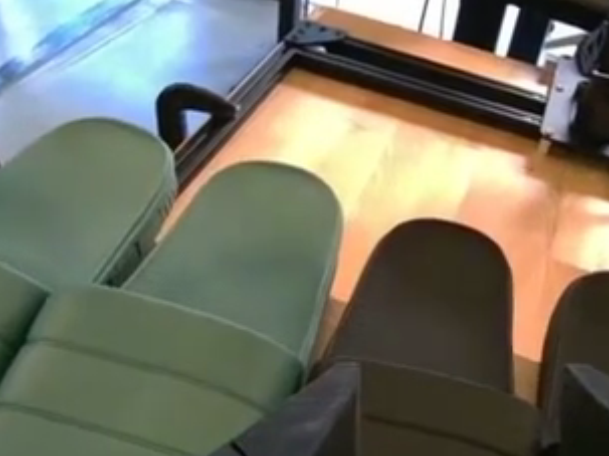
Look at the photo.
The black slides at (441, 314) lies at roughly 27 centimetres from the camera.
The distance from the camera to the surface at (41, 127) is 205 centimetres.
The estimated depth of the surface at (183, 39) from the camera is 249 centimetres.
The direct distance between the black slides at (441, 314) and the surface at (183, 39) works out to 237 centimetres.
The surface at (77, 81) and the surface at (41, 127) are 26 centimetres apart.
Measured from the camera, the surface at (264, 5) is 276 centimetres away.
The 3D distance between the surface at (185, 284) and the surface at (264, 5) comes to 265 centimetres.
